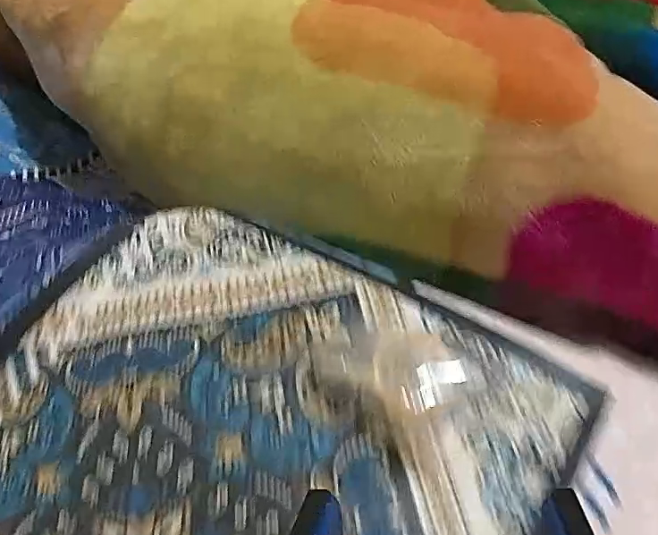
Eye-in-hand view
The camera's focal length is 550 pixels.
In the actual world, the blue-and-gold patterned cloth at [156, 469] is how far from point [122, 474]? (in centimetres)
I'd say 1.1 centimetres.
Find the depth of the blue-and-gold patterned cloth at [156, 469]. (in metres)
The depth is 0.146 metres.
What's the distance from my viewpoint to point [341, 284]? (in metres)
0.190 metres or so.
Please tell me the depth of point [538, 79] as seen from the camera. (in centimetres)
Depth: 20.7 centimetres.
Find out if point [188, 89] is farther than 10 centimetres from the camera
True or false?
true
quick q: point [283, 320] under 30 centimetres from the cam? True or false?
true
